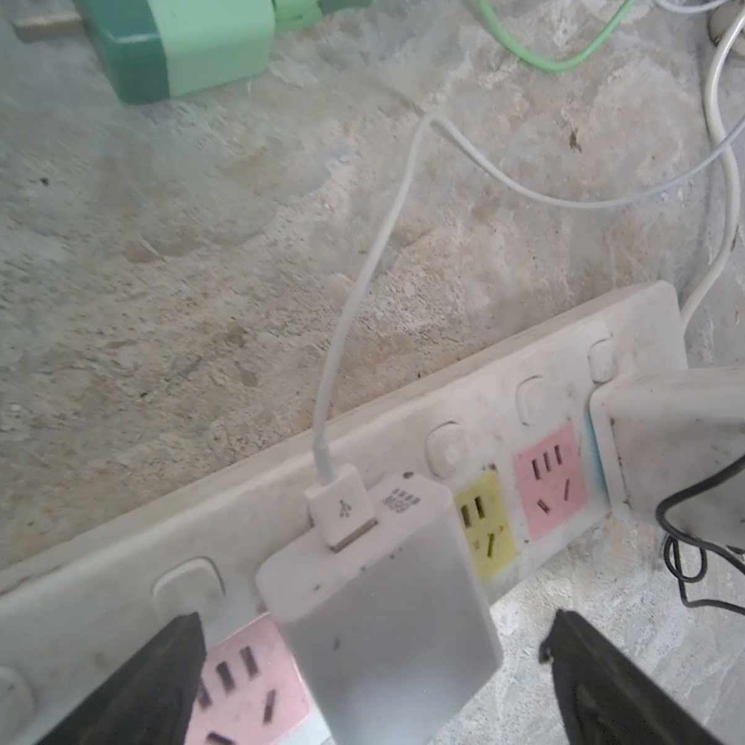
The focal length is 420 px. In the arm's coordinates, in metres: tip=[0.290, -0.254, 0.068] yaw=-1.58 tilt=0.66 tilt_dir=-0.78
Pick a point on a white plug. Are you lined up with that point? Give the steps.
White plug: at (382, 613)
Where the gripper would land, going straight down: (380, 626)
Error right in the picture: about -0.001 m
Error up in the picture: about 0.004 m
Picture right, in the arm's axes = (cos(yaw), sin(yaw)) = (cos(-1.58), sin(-1.58)) = (-0.009, -1.000)
Picture up, in the arm's axes = (-sin(yaw), cos(yaw)) = (1.000, -0.009)
Move = error right * picture right + error up * picture up = -0.001 * (-0.009, -1.000) + 0.004 * (1.000, -0.009) = (0.004, 0.001) m
Target = tip + move = (0.290, -0.254) + (0.004, 0.001) = (0.294, -0.253) m
Length of the move = sqrt(0.004^2 + 0.001^2) = 0.004 m
Lined up (within 0.02 m)? 0.004 < 0.02, so yes
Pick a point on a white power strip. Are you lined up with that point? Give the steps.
White power strip: at (478, 386)
Where the gripper would land, going straight down: (380, 626)
Error right in the picture: about 0.050 m
Error up in the picture: about 0.050 m
Picture right, in the arm's axes = (cos(yaw), sin(yaw)) = (cos(-1.58), sin(-1.58)) = (-0.009, -1.000)
Picture up, in the arm's axes = (-sin(yaw), cos(yaw)) = (1.000, -0.009)
Move = error right * picture right + error up * picture up = 0.050 * (-0.009, -1.000) + 0.050 * (1.000, -0.009) = (0.050, -0.050) m
Target = tip + move = (0.290, -0.254) + (0.050, -0.050) = (0.340, -0.304) m
Length of the move = sqrt(0.050^2 + (-0.050)^2) = 0.071 m
Lined up (within 0.02 m)? 0.071 >= 0.02, so no
